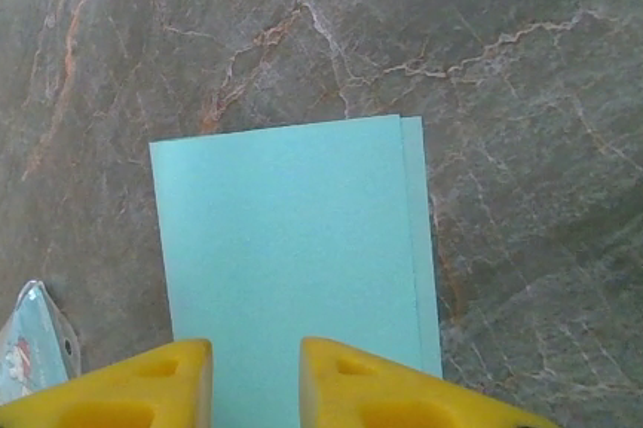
Q1. what's the forward distance to the small pale blue printed card at column 21, row 345 from the fingertips along the tool axis
Measure in centimetres. Number only.
A1. 19.1

Q2. Identify whether the small pale blue printed card at column 21, row 345 is left or right of the gripper in the image.
A2. left

